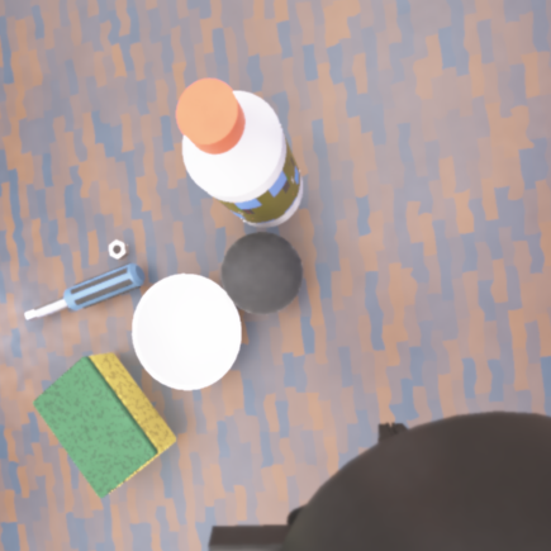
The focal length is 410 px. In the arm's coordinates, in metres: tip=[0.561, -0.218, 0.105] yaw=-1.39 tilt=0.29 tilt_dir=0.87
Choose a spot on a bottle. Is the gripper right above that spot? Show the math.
Bottle: pixel (238, 152)
Going straight down, the gripper lands at: (372, 364)
Error right in the picture ≈ -0.068 m
Error up in the picture ≈ 0.120 m
Picture right, in the arm's axes = (cos(yaw), sin(yaw)) = (cos(-1.39), sin(-1.39)) = (0.180, -0.984)
Picture up, in the arm's axes = (-sin(yaw), cos(yaw)) = (0.984, 0.180)
Move = error right · picture right + error up · picture up = -0.068 · (0.180, -0.984) + 0.120 · (0.984, 0.180) = (0.106, 0.089) m
New position = tip + move = (0.561, -0.218) + (0.106, 0.089) = (0.667, -0.129) m
Distance to move = √(0.106² + 0.089²) = 0.138 m
Lined up (within 0.02 m)? 0.138 ≥ 0.02, so no
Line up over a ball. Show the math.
Ball: pixel (261, 272)
Going straight down, the gripper lands at: (372, 364)
Error right in the picture ≈ -0.068 m
Error up in the picture ≈ 0.063 m
Picture right, in the arm's axes = (cos(yaw), sin(yaw)) = (cos(-1.39), sin(-1.39)) = (0.180, -0.984)
Picture up, in the arm's axes = (-sin(yaw), cos(yaw)) = (0.984, 0.180)
Move = error right · picture right + error up · picture up = -0.068 · (0.180, -0.984) + 0.063 · (0.984, 0.180) = (0.050, 0.078) m
New position = tip + move = (0.561, -0.218) + (0.050, 0.078) = (0.611, -0.140) m
Distance to move = √(0.050² + 0.078²) = 0.093 m
Lined up before moving (within 0.02 m)? 0.093 ≥ 0.02, so no
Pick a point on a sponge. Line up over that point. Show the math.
Sponge: pixel (104, 421)
Going straight down, the gripper lands at: (372, 364)
Error right in the picture ≈ -0.193 m
Error up in the picture ≈ -0.038 m
Picture right, in the arm's axes = (cos(yaw), sin(yaw)) = (cos(-1.39), sin(-1.39)) = (0.180, -0.984)
Picture up, in the arm's axes = (-sin(yaw), cos(yaw)) = (0.984, 0.180)
Move = error right · picture right + error up · picture up = -0.193 · (0.180, -0.984) + (-0.038) · (0.984, 0.180) = (-0.072, 0.183) m
New position = tip + move = (0.561, -0.218) + (-0.072, 0.183) = (0.489, -0.035) m
Distance to move = √((-0.072)² + 0.183²) = 0.197 m
Lined up before moving (within 0.02 m)? 0.197 ≥ 0.02, so no
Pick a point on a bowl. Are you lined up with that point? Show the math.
Bowl: pixel (186, 332)
Going straight down, the gripper lands at: (372, 364)
Error right in the picture ≈ -0.142 m
Error up in the picture ≈ 0.025 m
Picture right, in the arm's axes = (cos(yaw), sin(yaw)) = (cos(-1.39), sin(-1.39)) = (0.180, -0.984)
Picture up, in the arm's axes = (-sin(yaw), cos(yaw)) = (0.984, 0.180)
Move = error right · picture right + error up · picture up = -0.142 · (0.180, -0.984) + 0.025 · (0.984, 0.180) = (-0.001, 0.144) m
New position = tip + move = (0.561, -0.218) + (-0.001, 0.144) = (0.560, -0.074) m
Distance to move = √((-0.001)² + 0.144²) = 0.144 m
Lined up (within 0.02 m)? 0.144 ≥ 0.02, so no
